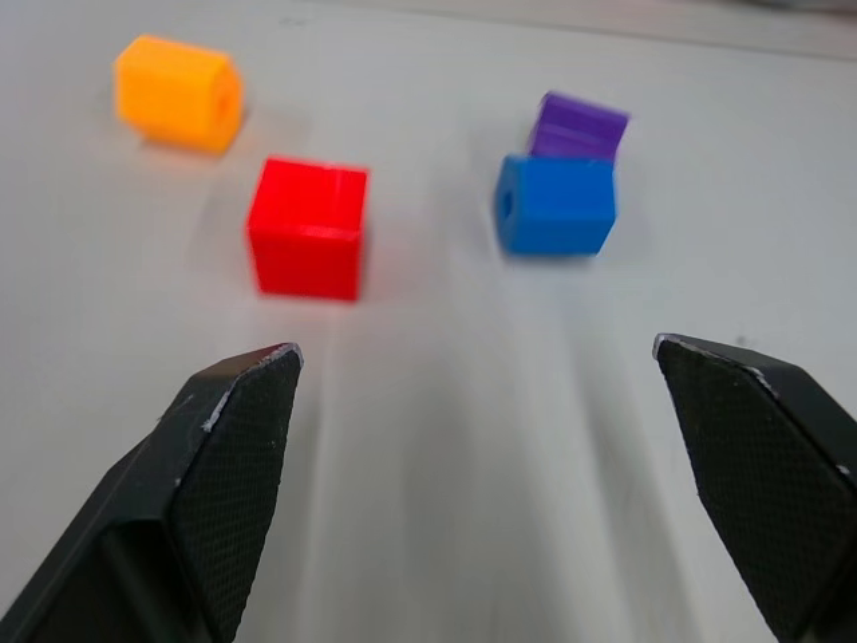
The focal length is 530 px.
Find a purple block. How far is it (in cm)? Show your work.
Pixel: (579, 127)
Edge pixels: (536, 122), (617, 146)
Span in pixels = √((617 - 536)² + (146 - 122)²) = 84 px
Actual span ≈ 3.0 cm
Distance = focal length × actual span / span in pixels = 530 × 3.0 / 84 = 18.9 cm
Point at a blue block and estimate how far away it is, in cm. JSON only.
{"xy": [557, 202], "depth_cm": 16.2}
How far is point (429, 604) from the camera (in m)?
0.11
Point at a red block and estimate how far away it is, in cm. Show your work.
Pixel: (309, 224)
Edge pixels: (299, 296), (312, 162)
Span in pixels = √((312 - 299)² + (296 - 162)²) = 135 px
Actual span ≈ 3.8 cm
Distance = focal length × actual span / span in pixels = 530 × 3.8 / 135 = 14.9 cm
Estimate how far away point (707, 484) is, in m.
0.09
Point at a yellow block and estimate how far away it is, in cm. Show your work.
Pixel: (178, 93)
Edge pixels: (167, 144), (188, 45)
Span in pixels = √((188 - 167)² + (144 - 45)²) = 101 px
Actual span ≈ 3.3 cm
Distance = focal length × actual span / span in pixels = 530 × 3.3 / 101 = 17.3 cm
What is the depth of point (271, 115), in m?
0.20
